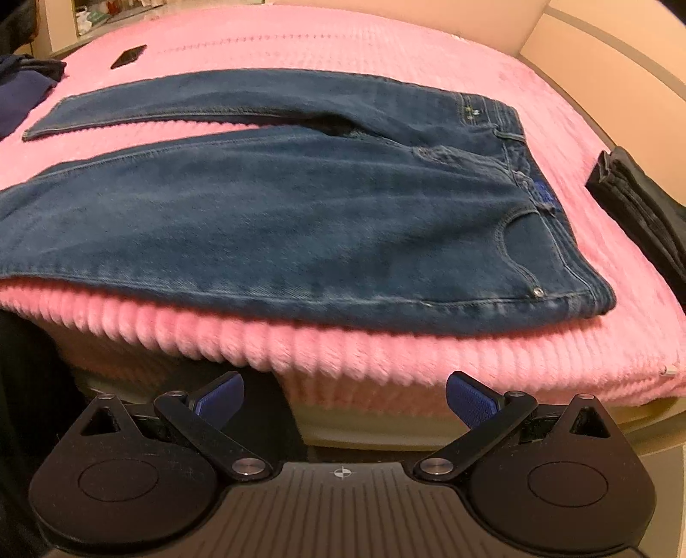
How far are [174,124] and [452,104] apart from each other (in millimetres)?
376

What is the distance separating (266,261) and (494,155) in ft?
1.05

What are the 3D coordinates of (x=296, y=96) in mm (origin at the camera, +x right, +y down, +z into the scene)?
(-59, -240, 324)

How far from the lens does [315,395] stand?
224 mm

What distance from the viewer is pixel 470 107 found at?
0.38 meters

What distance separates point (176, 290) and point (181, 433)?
152 millimetres

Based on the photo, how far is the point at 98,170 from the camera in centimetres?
24.6

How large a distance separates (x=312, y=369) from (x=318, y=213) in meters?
0.12

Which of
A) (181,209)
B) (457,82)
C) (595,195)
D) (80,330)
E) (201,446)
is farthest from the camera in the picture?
(457,82)

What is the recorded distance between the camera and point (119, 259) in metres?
0.20

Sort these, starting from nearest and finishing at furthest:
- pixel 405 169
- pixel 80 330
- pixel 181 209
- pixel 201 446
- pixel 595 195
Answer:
pixel 201 446 → pixel 80 330 → pixel 181 209 → pixel 405 169 → pixel 595 195

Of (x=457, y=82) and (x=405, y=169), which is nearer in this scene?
(x=405, y=169)

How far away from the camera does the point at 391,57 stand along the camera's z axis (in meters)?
0.53

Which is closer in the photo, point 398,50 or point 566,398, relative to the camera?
point 566,398

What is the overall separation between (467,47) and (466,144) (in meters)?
0.85

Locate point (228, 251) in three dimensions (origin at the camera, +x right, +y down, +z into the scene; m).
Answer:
(-0.084, -0.033, 0.214)

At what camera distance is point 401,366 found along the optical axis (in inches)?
8.02

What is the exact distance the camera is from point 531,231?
285 mm

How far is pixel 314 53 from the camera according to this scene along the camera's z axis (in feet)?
1.58

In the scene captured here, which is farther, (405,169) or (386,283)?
(405,169)

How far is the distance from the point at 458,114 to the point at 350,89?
0.15m

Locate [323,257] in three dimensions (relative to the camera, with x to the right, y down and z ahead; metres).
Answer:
(-0.016, -0.028, 0.223)

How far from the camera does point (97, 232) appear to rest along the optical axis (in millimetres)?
206
